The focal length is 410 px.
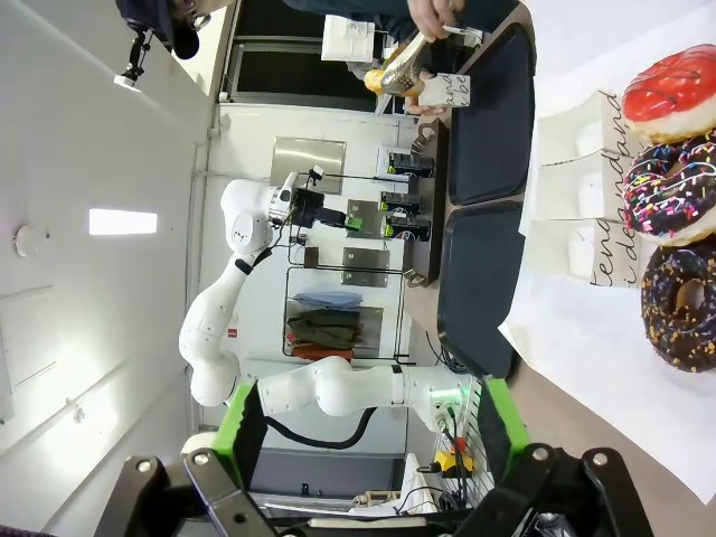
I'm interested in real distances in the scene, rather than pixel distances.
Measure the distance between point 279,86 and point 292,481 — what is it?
3.71 metres

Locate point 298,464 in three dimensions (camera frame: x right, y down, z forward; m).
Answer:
(-0.502, 1.710, 3.526)

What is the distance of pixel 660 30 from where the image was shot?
0.19m

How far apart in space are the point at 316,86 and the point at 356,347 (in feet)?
7.97

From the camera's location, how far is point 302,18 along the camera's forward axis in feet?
10.91

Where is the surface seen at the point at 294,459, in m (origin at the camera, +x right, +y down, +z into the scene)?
(-0.532, 1.653, 3.528)

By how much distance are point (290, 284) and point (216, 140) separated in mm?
1557

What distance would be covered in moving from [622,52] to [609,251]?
171mm

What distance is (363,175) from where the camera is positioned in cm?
357.5

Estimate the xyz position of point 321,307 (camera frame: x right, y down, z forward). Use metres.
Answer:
(-0.270, 0.229, 3.611)

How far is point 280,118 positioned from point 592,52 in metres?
3.61

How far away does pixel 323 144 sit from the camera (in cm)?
354.8

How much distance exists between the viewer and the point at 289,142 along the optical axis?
3561 mm

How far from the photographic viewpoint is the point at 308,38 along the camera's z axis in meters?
3.36

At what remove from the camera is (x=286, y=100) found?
3.50 meters

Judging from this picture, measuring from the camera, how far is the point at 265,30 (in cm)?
335.8

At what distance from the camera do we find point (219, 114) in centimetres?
353.2
